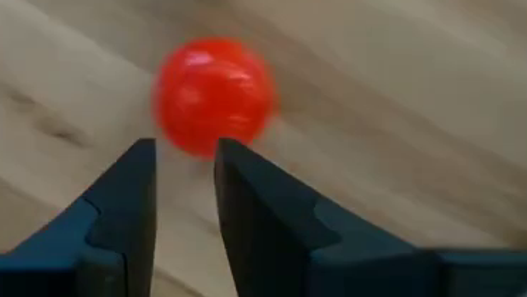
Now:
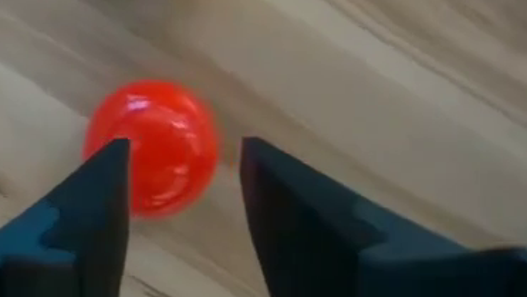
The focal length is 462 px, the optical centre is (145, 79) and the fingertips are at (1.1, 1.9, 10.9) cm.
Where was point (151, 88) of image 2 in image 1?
[210, 45]
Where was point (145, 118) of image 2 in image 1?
[205, 73]
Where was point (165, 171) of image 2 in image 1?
[225, 117]
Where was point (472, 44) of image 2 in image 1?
out of view
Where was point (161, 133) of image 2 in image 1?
[220, 85]
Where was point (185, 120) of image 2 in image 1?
[242, 72]
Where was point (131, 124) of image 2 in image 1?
[193, 79]
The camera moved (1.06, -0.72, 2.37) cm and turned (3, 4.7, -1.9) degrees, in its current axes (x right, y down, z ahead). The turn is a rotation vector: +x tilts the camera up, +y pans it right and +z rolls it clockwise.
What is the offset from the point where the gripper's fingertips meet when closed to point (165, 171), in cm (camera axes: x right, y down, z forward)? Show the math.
Same point in image 1: (225, 117)
Lens distortion: small
Corrected for the turn = (225, 117) rotated by (-3, -4.7, 1.9) degrees = (185, 143)
Disparity in y = 143 - 171 = -28 px
Pixels from centre = 143 - 79 = 64 px
Depth = (focal length · move down - pixels from centre · move ahead) / disparity = (462 · (-0.72) - 64 · 2.37) / (-28) = (-332.64 - 151.68) / (-28) = -484.32 / (-28) = 17.3 cm
Right of the camera = (x - centre x) · depth / focal length = (165 - 145) · 17.3 / 462 = 0.7 cm
Down from the camera = (y - centre y) · depth / focal length = (171 - 79) · 17.3 / 462 = 3.4 cm
Offset = (right, down, depth) - fingertips = (0.7, 3.4, 17.3) - (1.1, 1.9, 10.9) = (-0.4, 1.5, 6.4) cm
Between the fingers? no
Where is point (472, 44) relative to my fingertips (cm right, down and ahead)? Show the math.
Same point in image 1: out of view, so can't triangulate
Estimated depth ≈ 20.9 cm
Right of the camera ≈ 15.0 cm
Down from the camera ≈ -1.6 cm
Offset = (right, down, depth) - fingertips = (15.0, -1.6, 20.9) - (1.1, 1.9, 10.9) = (13.9, -3.5, 10.0) cm
Between the fingers? no
